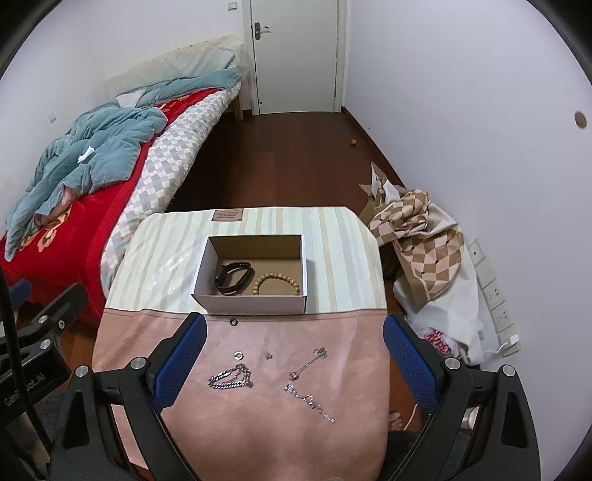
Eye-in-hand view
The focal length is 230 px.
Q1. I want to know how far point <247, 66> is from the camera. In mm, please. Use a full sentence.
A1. Point <247, 66> is at a depth of 1557 mm.

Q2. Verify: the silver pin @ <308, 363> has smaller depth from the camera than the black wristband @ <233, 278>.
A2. Yes

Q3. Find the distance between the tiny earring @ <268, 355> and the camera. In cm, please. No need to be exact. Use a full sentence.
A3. The tiny earring @ <268, 355> lies at roughly 34 cm from the camera.

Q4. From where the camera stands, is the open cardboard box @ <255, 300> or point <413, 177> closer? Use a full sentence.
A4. Checking the open cardboard box @ <255, 300> against point <413, 177>, the one with less depth is the open cardboard box @ <255, 300>.

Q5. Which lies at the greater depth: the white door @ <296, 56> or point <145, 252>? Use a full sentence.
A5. In this photo, of the white door @ <296, 56> and point <145, 252>, the more distant one is the white door @ <296, 56>.

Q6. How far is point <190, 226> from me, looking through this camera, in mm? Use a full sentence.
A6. In this image, the depth of point <190, 226> is roughly 514 mm.

